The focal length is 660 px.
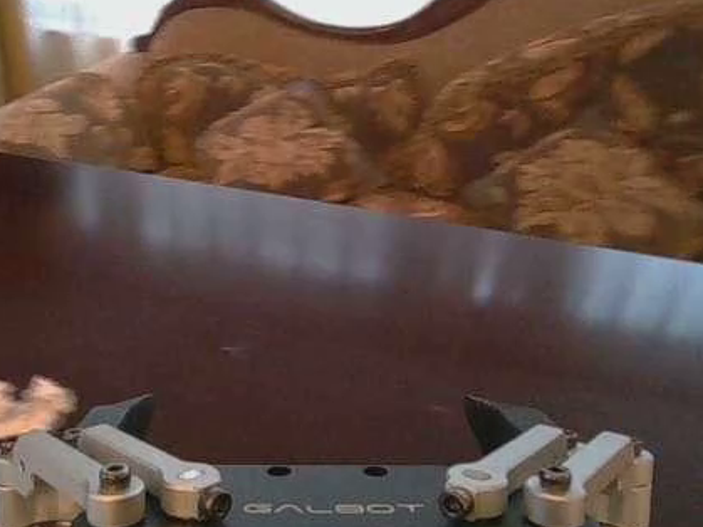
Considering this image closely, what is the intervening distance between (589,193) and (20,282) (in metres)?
1.115

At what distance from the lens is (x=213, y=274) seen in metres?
0.472

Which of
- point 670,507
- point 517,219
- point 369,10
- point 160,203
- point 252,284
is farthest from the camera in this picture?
point 369,10

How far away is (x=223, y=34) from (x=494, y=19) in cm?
68.7

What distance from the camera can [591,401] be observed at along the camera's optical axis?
39.2 centimetres

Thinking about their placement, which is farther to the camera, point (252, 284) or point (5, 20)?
point (5, 20)

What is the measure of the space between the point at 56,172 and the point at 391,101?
106.7 centimetres

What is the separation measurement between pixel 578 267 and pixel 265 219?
0.830 ft

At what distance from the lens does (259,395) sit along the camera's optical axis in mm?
368

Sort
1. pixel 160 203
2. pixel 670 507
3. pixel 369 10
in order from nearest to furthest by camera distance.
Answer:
1. pixel 670 507
2. pixel 160 203
3. pixel 369 10

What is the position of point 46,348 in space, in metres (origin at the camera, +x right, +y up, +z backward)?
(-0.186, -0.052, -0.383)

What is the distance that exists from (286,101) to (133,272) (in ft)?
3.664

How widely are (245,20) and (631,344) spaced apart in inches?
60.12

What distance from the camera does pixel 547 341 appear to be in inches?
17.28

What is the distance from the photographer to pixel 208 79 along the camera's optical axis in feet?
5.167

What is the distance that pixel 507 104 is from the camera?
1.456 m

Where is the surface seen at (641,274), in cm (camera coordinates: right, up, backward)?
(22.2, -0.8, -53.0)

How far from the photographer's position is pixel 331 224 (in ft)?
1.837

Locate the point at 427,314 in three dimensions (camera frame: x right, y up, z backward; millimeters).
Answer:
(50, -35, -454)

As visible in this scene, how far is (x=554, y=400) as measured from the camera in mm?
390

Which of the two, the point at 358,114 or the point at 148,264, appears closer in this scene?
the point at 148,264

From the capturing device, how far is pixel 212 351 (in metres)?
0.396
